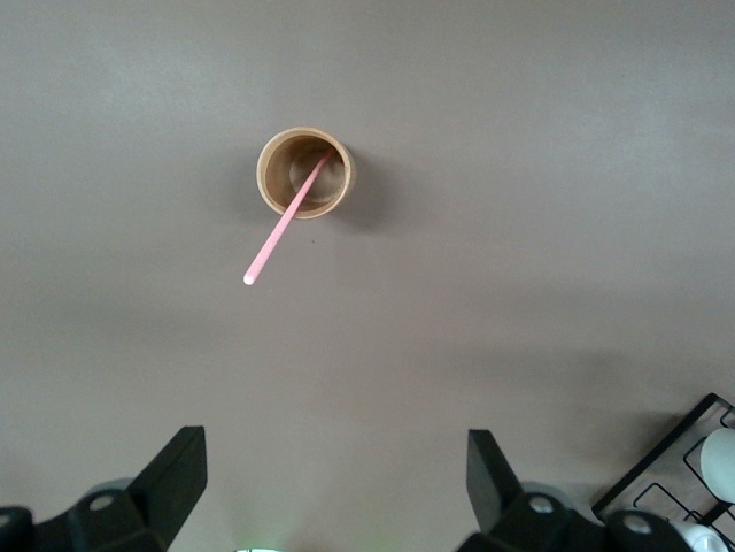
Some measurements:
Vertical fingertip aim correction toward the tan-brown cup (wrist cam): Up
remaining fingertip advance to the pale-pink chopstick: 19.8cm
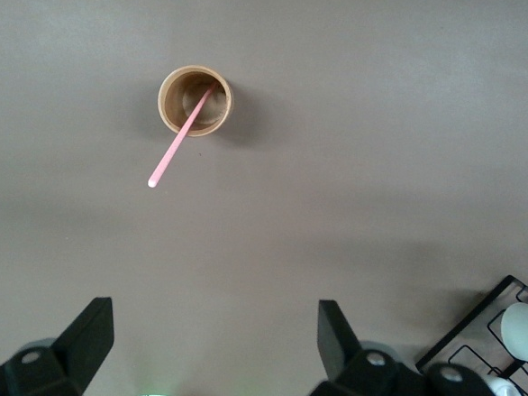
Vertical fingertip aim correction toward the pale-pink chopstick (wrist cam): Up
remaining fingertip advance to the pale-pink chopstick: 19.9cm
